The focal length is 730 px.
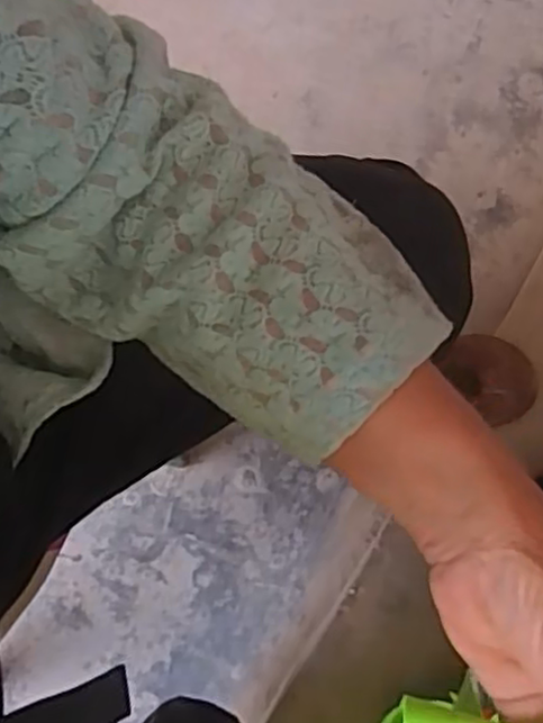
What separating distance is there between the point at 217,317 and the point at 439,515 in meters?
0.112

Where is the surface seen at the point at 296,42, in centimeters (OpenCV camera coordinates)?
(3.1, -41.1, 91.1)

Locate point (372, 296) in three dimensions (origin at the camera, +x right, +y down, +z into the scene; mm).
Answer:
(40, -26, 287)

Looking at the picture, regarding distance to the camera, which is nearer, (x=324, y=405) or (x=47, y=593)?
(x=324, y=405)

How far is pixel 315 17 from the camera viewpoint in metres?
0.914

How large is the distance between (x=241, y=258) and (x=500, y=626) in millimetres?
161

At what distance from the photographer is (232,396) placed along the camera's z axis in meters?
0.312

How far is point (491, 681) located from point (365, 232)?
0.603 ft

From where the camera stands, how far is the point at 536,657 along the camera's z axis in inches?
9.38

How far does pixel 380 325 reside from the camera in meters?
0.279

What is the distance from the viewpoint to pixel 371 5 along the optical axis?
0.902 metres

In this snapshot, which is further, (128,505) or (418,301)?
(128,505)

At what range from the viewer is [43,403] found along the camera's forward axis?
13.97 inches

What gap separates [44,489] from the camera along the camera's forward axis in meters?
0.401

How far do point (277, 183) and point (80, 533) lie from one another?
0.629m

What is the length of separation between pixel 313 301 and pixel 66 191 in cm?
9.5

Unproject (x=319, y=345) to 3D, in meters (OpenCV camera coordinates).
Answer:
(0.019, -0.007, 0.278)

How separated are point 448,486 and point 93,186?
16.7 cm

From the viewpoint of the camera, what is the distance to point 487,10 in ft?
2.868

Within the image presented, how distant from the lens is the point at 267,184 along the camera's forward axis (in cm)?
28.9
